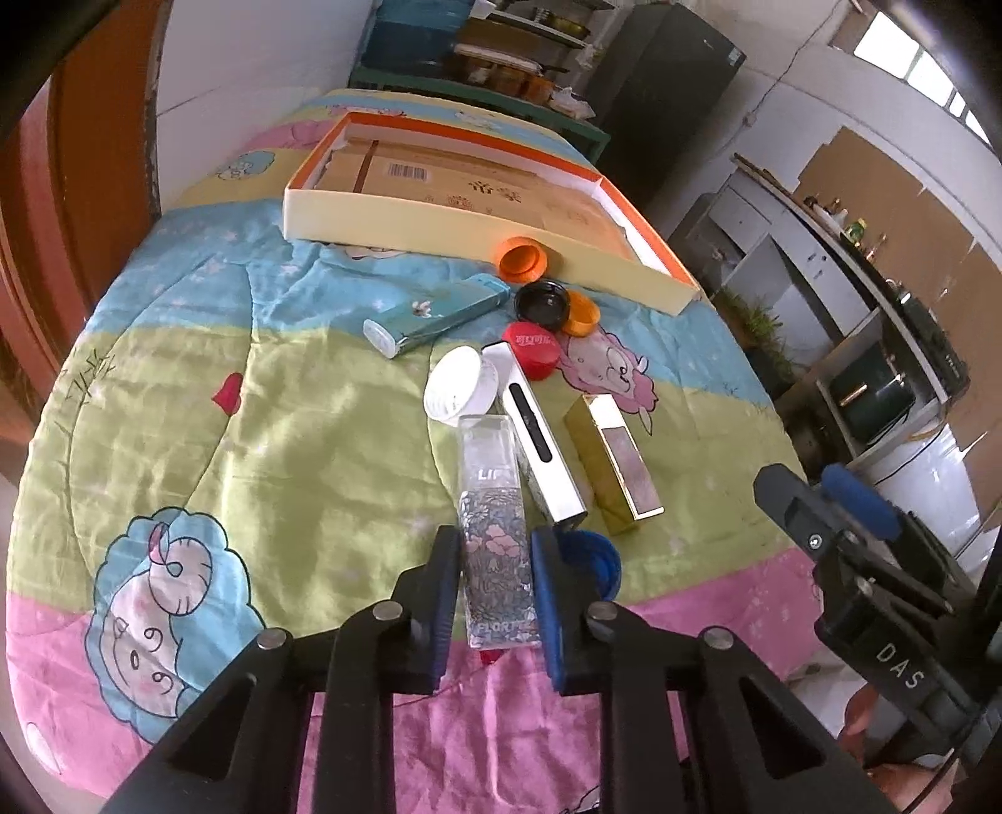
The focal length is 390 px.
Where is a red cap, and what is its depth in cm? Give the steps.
Position in the image: (533, 345)
Edge pixels: (519, 321), (550, 373)
Span in pixels = √((550 − 519)² + (373 − 321)²) = 61 px
Physical span ≈ 3.0 cm
Depth = focal length × physical span ÷ span in pixels = 390 × 3.0 ÷ 61 = 19.2 cm
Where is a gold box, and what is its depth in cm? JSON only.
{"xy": [624, 490], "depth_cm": 14.4}
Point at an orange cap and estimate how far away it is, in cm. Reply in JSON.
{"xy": [586, 315], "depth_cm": 21.5}
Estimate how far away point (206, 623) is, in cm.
8.2
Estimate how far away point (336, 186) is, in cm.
21.2
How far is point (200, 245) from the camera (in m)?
0.152
